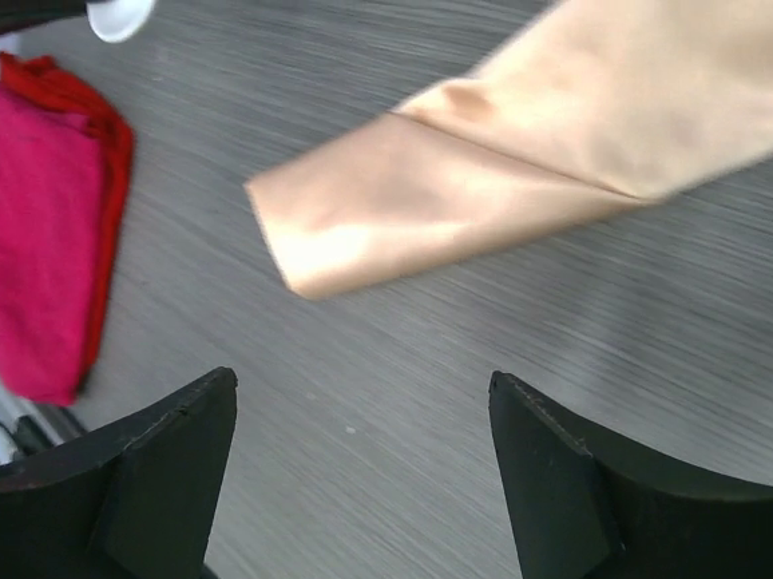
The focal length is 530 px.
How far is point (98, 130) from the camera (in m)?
0.400
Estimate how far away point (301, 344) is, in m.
0.323
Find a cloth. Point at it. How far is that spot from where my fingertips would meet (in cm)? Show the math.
Where the fingertips would meet: pixel (359, 383), depth ≈ 14.9 cm
Cloth: pixel (618, 103), depth ≈ 19.6 cm
Ahead = object depth - fingertip depth = 19.6 - 14.9 = 4.7 cm
Right of the fingertips ≈ 9.7 cm
Down from the fingertips ≈ -10.0 cm
Straight-line distance = √(ahead² + right² + down²) = √(4.7² + 9.7² + (-10.0)²) = 14.7 cm
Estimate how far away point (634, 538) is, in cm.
6.8
